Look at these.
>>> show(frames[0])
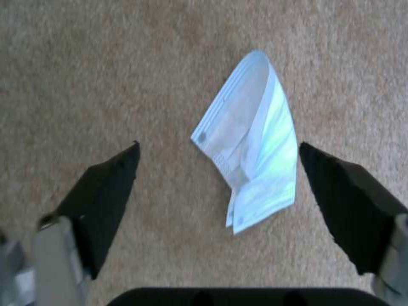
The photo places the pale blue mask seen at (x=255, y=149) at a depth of nineteen centimetres.
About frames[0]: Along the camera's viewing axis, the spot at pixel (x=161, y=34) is eighteen centimetres out.
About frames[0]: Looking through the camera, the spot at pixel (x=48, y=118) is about sixteen centimetres away.
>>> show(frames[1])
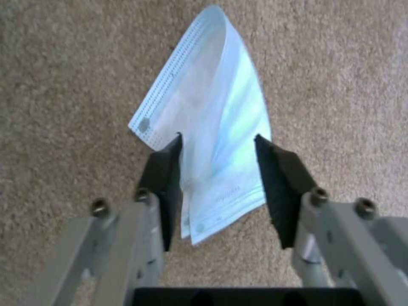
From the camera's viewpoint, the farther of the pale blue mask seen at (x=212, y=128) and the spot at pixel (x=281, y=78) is the spot at pixel (x=281, y=78).
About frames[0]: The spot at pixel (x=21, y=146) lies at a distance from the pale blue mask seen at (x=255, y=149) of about nineteen centimetres.
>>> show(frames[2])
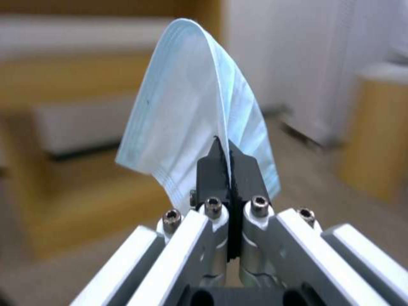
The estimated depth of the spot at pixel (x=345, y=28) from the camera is one hundred twelve centimetres.
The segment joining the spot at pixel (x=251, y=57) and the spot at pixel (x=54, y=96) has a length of one hundred thirty-five centimetres.
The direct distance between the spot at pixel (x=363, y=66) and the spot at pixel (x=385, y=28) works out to sixteen centimetres.
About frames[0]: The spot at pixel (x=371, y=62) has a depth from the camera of twenty-five centimetres.
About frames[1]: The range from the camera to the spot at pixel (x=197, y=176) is sixteen centimetres.
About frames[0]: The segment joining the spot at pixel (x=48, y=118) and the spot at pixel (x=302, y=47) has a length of twenty-four centimetres.
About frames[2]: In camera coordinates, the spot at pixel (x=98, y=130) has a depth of one hundred twenty-five centimetres.
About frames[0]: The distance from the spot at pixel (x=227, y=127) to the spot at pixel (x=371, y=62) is twenty centimetres.
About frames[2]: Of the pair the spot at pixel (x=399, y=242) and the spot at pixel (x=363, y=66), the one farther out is the spot at pixel (x=363, y=66).
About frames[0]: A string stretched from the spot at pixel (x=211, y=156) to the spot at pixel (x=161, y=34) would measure nine centimetres.
